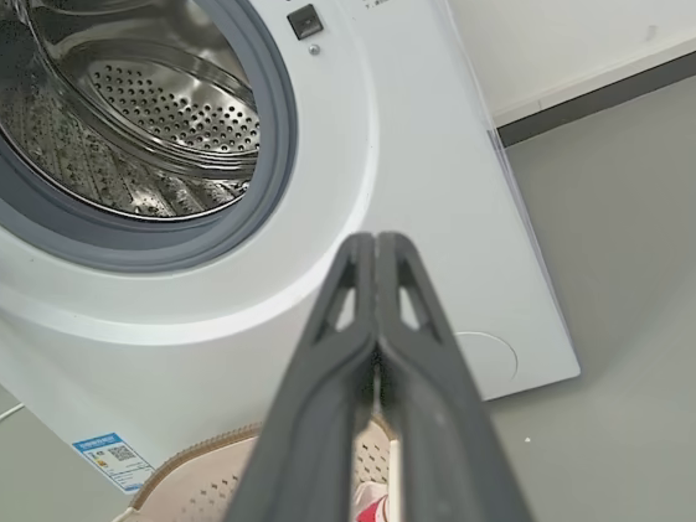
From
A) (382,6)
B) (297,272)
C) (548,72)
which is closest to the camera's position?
(382,6)

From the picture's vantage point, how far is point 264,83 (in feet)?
1.610

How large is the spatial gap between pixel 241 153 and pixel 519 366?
52.3cm

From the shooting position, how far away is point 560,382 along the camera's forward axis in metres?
0.698

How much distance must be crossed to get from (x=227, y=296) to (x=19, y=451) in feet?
2.396

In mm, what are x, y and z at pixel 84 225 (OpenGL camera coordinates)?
(-274, 39, -642)

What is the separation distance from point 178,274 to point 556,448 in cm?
42.8

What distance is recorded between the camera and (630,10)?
3.170 feet

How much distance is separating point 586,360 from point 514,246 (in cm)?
23.4

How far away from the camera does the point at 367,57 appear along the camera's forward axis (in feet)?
1.490

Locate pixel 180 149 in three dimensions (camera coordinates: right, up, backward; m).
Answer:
(-0.258, 0.173, -0.937)

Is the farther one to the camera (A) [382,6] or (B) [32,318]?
(B) [32,318]

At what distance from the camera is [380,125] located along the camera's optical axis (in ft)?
1.598

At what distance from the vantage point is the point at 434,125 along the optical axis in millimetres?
484

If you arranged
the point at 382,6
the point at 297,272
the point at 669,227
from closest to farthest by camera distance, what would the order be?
the point at 382,6, the point at 297,272, the point at 669,227

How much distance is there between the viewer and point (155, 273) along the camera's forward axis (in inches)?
24.66

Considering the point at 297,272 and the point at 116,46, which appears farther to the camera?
the point at 116,46

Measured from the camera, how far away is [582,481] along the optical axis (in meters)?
0.602

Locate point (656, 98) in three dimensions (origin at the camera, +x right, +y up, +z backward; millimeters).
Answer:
(537, 284, -1028)

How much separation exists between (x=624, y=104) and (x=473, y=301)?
26.51 inches

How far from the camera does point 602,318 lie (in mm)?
738

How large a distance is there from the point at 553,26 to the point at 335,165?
2.171 feet

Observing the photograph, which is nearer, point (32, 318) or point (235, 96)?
point (32, 318)
